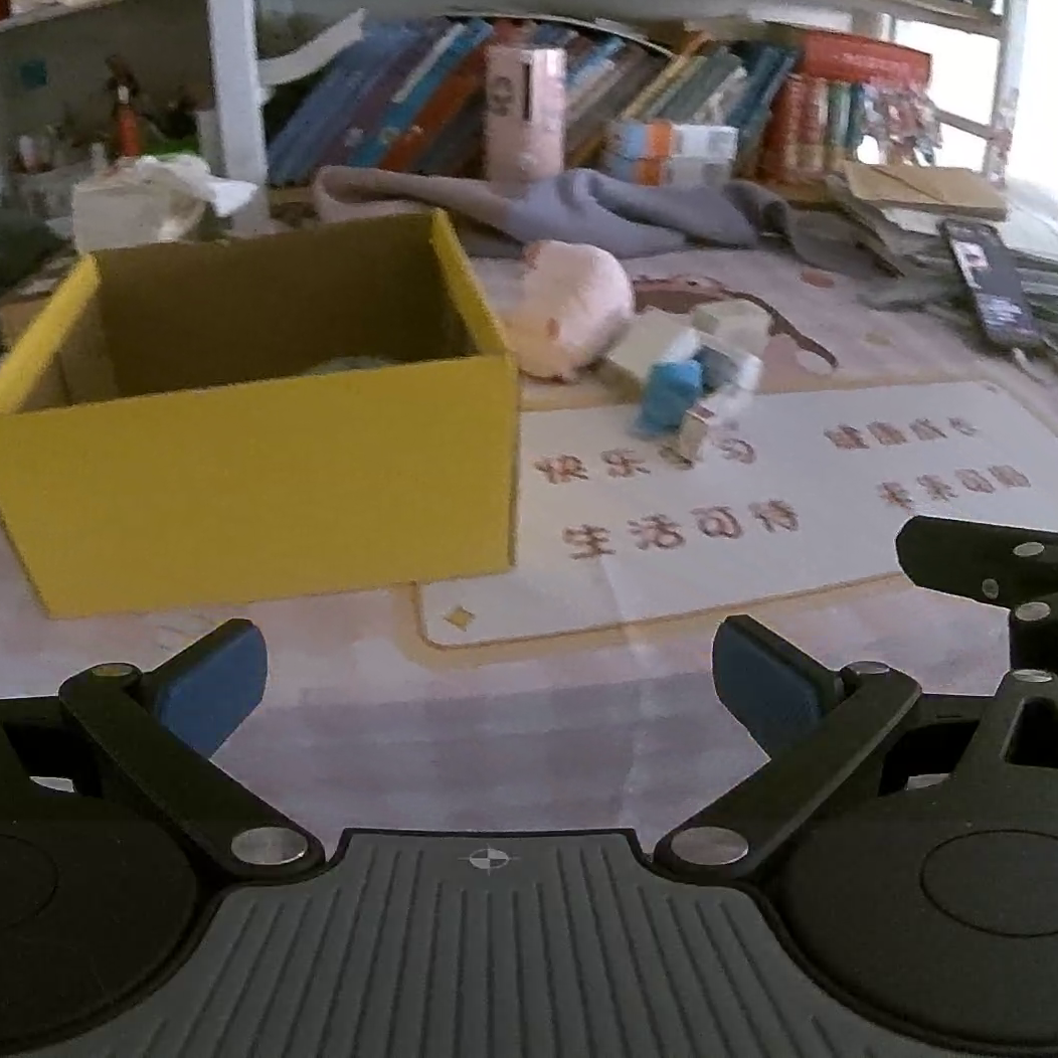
In this picture, how far from the camera is the pink plush toy at (576, 306)? Use a full sentence.
The camera sees the pink plush toy at (576, 306) at a depth of 506 millimeters.
i wonder if the pink plush toy at (576, 306) is wider than 170 millimeters
Nope.
Estimate the camera's range to the yellow box at (151, 443). Use a full sentence.
From the viewpoint of this photo, the yellow box at (151, 443) is 287 millimeters away.
how far the pink plush toy at (576, 306) from the yellow box at (151, 443)
Use a full sentence.
Between the pink plush toy at (576, 306) and the yellow box at (151, 443), the distance is 310 millimeters.
What's the camera depth reading for the phone at (984, 260)? Use a full sentence.
The depth of the phone at (984, 260) is 628 millimeters.
